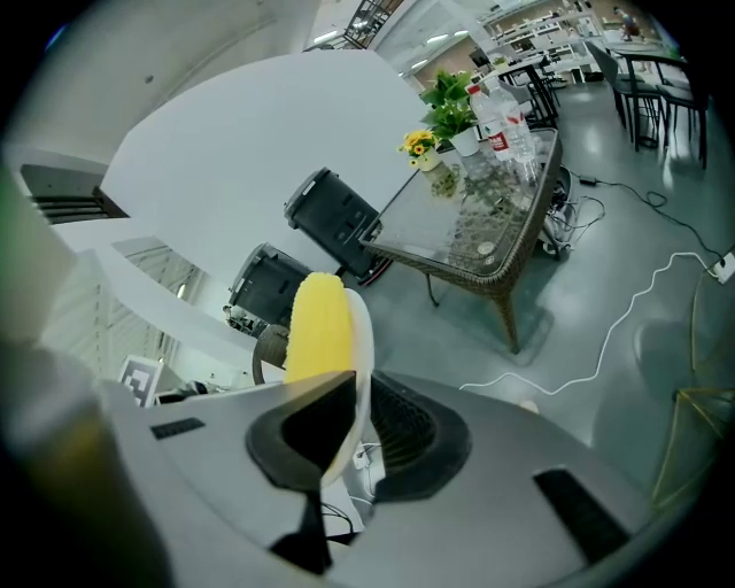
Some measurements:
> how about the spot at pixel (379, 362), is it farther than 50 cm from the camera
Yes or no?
Yes
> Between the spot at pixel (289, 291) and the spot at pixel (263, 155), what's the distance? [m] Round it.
1.44 m
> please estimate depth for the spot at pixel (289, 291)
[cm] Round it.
140 cm
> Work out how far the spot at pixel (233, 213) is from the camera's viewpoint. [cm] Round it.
145 cm
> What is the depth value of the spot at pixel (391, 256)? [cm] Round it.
59 cm
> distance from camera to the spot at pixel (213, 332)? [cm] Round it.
115 cm
